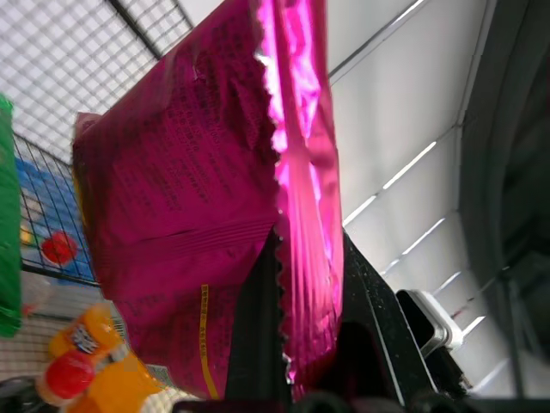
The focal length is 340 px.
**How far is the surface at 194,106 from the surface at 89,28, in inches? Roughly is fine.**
28 inches

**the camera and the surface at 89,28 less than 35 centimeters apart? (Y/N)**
N

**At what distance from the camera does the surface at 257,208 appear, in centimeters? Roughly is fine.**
10 centimeters

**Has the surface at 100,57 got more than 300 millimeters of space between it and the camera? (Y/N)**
Y

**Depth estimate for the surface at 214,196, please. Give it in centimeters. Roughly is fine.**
10 centimeters

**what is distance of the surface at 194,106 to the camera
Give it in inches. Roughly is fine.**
4 inches

